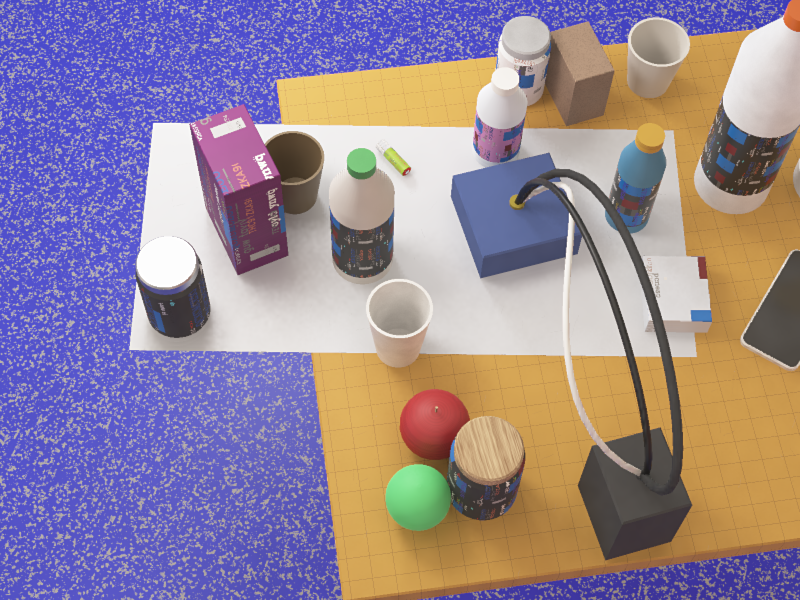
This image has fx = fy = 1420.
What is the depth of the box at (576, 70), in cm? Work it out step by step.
True span: about 11.8 cm
Opposite edges: (556, 30), (599, 116)
Apparent span = sqrt((599 - 556)^2 + (116 - 30)^2) = 96 px
Depth = focal length * true span / apparent span = 1420 * 11.8 / 96 = 174.5 cm
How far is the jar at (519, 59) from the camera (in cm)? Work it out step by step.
True span: about 5.8 cm
Opposite edges: (497, 55), (547, 64)
Apparent span = sqrt((547 - 497)^2 + (64 - 55)^2) = 51 px
Depth = focal length * true span / apparent span = 1420 * 5.8 / 51 = 161.5 cm
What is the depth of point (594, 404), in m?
1.525
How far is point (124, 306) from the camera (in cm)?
236.8
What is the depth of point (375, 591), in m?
1.424
